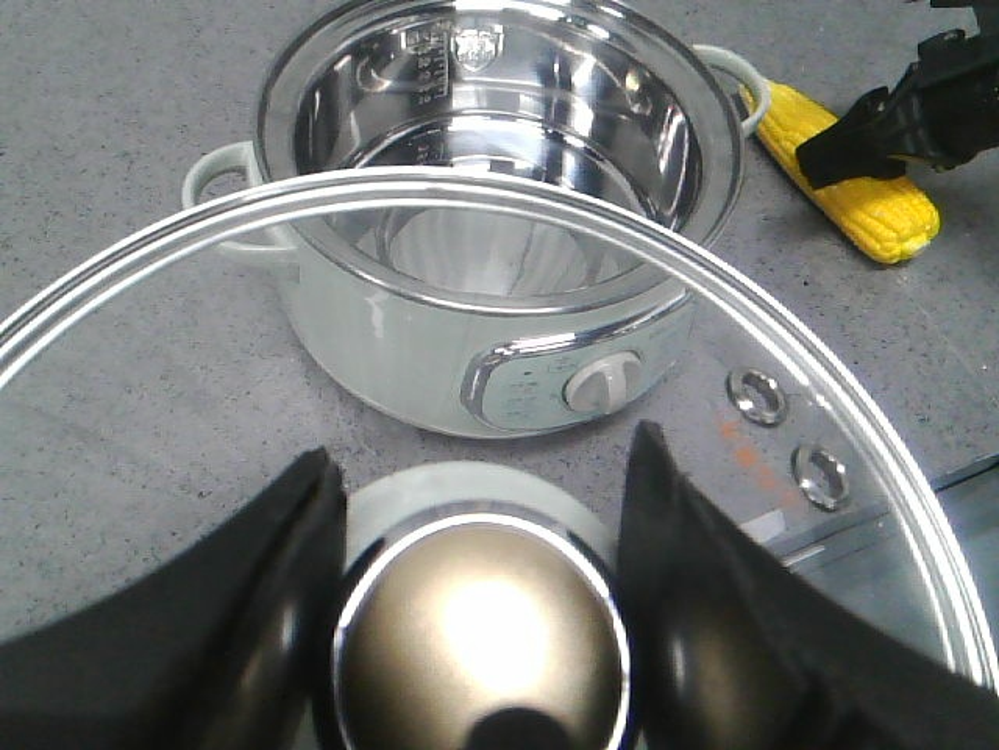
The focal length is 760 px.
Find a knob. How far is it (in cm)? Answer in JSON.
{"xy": [601, 386], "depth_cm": 34.9}
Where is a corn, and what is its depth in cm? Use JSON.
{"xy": [890, 217], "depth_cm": 49.2}
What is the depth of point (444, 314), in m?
0.32
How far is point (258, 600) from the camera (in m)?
0.08
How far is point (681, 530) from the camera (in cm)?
10.1
